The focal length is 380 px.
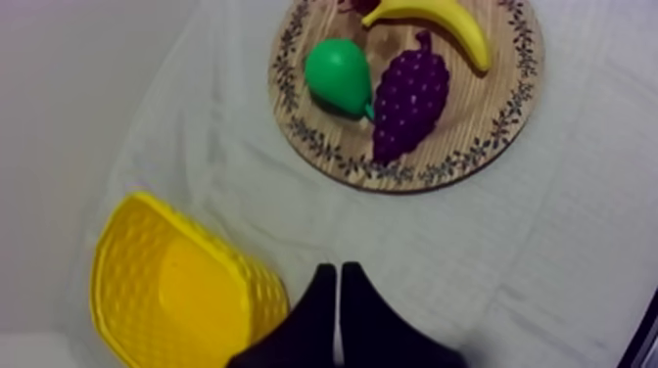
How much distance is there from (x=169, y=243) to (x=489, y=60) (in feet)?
1.47

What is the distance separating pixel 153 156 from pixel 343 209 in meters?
0.34

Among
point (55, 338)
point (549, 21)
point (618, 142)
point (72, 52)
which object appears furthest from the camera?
point (55, 338)

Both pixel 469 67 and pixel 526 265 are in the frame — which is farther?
pixel 469 67

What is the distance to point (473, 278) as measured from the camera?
13.74 inches

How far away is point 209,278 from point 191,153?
0.606 feet

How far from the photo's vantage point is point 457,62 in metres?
0.39

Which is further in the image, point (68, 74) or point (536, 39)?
point (68, 74)

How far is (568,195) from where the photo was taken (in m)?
0.32

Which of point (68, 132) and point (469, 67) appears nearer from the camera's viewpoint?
point (469, 67)

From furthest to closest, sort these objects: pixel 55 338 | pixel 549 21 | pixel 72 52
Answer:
1. pixel 55 338
2. pixel 72 52
3. pixel 549 21

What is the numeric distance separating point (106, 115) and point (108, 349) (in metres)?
0.40

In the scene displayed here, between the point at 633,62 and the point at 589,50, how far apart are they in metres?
0.05

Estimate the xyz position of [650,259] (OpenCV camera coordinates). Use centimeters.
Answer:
(32.0, 7.2, 27.0)

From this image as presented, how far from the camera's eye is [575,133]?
1.055ft

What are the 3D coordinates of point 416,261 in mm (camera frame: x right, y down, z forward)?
(90, 76, 375)

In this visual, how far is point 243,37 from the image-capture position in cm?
52.1

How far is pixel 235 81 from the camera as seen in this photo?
0.51 m

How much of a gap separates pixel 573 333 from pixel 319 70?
14.73 inches

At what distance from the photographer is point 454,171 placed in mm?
364

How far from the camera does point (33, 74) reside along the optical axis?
415mm

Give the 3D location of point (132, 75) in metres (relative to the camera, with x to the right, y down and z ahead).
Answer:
(-0.328, -0.187, 0.554)

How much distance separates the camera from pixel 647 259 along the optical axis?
27.2cm
